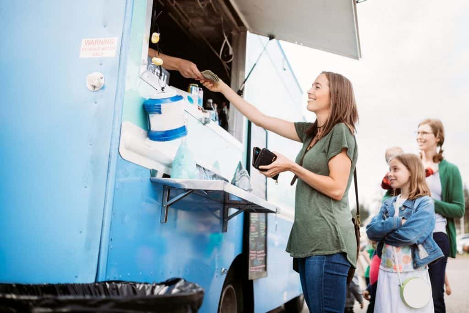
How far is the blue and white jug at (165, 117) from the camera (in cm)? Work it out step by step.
Opposite edges: (165, 93), (165, 141)
Actual size: about 22.8 cm
Size in pixels = 141 - 93 = 48 px
Focal length: about 430 px
Depth = focal length * actual size / size in pixels = 430 * 22.8 / 48 = 204.2 cm
